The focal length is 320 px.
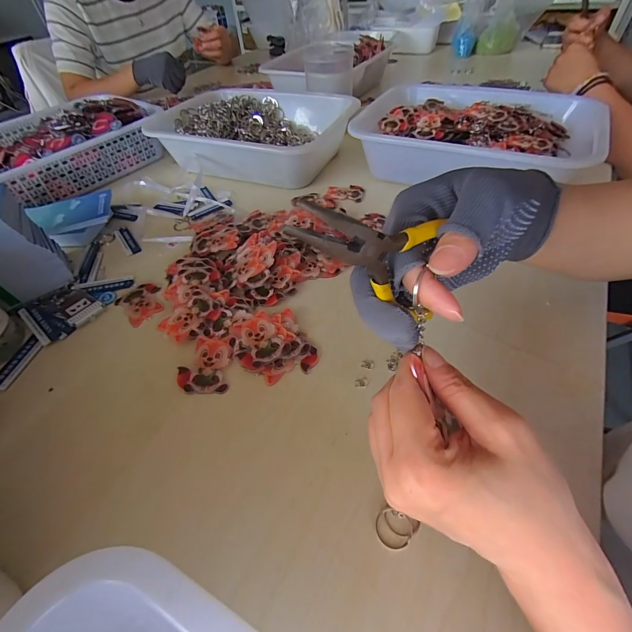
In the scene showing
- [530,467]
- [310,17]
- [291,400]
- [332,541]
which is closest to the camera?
[530,467]

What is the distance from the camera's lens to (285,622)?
187mm

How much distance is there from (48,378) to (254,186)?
0.398 meters

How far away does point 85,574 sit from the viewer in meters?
0.150

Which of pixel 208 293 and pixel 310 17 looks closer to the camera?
pixel 208 293

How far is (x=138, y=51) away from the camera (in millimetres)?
991

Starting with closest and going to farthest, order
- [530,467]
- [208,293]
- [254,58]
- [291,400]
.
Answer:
[530,467] → [291,400] → [208,293] → [254,58]

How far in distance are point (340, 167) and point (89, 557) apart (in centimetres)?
57.8

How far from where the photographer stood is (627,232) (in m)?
0.241

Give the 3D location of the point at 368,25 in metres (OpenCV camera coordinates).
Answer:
(0.173, -0.955, 1.063)

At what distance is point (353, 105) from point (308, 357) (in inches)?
19.08

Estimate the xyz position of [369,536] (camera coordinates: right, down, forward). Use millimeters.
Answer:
(37, 152, 223)

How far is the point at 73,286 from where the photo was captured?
403 mm

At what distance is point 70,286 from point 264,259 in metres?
0.250

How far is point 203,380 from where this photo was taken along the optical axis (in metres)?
0.307

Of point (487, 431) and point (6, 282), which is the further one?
point (6, 282)

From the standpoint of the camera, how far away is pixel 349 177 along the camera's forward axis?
21.37 inches

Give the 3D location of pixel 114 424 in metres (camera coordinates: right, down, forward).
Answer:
(-0.180, 0.096, 0.288)

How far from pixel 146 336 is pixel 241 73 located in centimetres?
106.7

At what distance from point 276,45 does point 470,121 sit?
3.367ft

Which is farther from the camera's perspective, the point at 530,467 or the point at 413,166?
the point at 413,166

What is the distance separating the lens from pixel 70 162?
0.524 metres

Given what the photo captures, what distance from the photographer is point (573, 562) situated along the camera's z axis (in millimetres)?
134
